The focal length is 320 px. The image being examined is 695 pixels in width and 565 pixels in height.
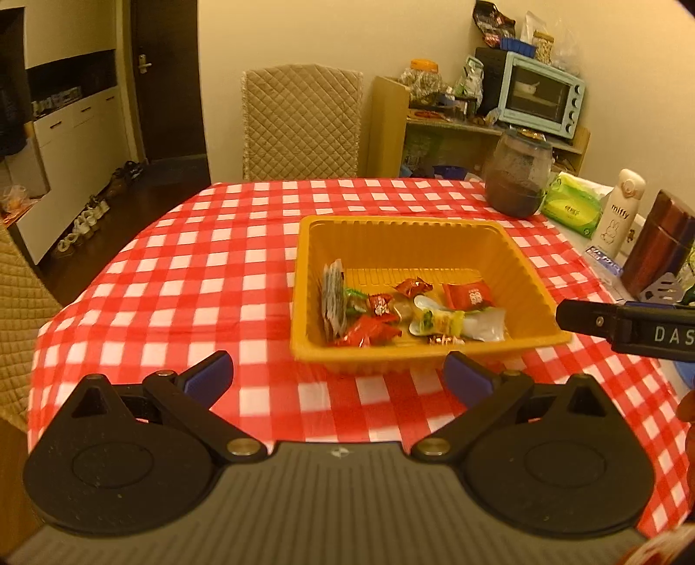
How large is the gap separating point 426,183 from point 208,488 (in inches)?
27.03

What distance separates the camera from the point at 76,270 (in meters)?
1.519

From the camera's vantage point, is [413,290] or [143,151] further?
[143,151]

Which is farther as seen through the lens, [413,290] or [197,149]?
[197,149]

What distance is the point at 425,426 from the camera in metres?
0.261

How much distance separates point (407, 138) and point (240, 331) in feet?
4.198

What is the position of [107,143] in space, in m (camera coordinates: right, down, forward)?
(-1.955, -1.104, 2.058)

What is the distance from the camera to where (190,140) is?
2643 millimetres

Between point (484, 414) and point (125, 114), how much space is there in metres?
3.301

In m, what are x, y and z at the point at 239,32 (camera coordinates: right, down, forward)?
(-0.400, -0.972, 0.989)

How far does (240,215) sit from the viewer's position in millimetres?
520

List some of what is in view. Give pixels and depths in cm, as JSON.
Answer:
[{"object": "yellow plastic tray", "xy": [434, 348], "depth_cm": 25.0}, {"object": "red-checked bench", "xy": [183, 279], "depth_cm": 39.4}]

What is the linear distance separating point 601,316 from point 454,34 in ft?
4.813

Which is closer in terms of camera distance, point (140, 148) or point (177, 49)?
point (177, 49)

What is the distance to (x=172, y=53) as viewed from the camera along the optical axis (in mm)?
2097

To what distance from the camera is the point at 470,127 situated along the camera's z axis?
997mm

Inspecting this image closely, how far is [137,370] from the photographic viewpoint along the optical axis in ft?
0.921

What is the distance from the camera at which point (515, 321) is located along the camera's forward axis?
340 mm
